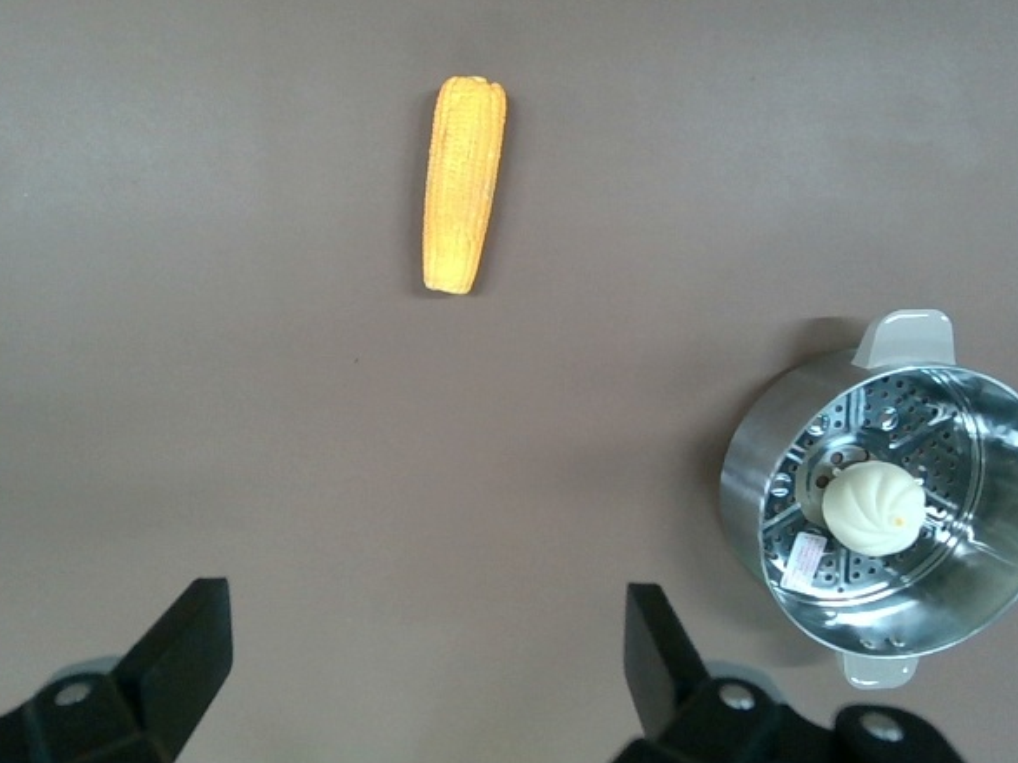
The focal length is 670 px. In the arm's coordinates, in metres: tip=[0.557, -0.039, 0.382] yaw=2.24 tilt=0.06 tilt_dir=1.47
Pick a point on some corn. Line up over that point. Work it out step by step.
Corn: at (468, 126)
Where the gripper would land: (440, 353)
Gap right in the image ≈ 0.023 m
Gap up in the image ≈ 0.168 m
Image right, in the arm's axes = (cos(yaw), sin(yaw)) = (cos(2.24), sin(2.24)) = (-0.620, 0.784)
Image up, in the arm's axes = (-sin(yaw), cos(yaw)) = (-0.784, -0.620)
Move = gap right × image right + gap up × image up = 0.023 × (-0.620, 0.784) + 0.168 × (-0.784, -0.620) = (-0.146, -0.086) m
Target = tip + move = (0.557, -0.039) + (-0.146, -0.086) = (0.411, -0.125) m
Distance to move = √((-0.146)² + (-0.086)²) = 0.169 m
Already lined up (within 0.02 m)? 0.169 ≥ 0.02, so no
